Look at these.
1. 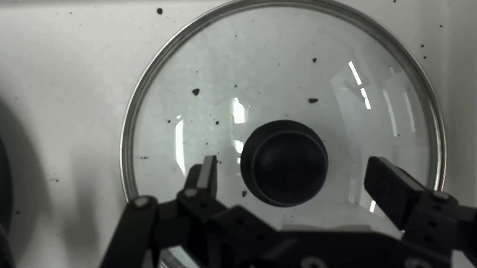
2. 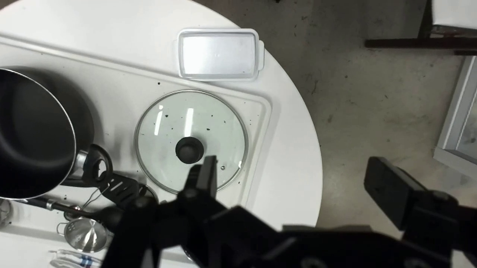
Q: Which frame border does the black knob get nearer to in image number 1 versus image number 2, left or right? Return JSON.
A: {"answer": "right"}
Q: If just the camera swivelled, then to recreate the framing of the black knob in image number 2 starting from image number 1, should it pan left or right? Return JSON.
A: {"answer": "right"}
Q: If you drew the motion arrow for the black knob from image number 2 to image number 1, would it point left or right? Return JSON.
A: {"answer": "right"}
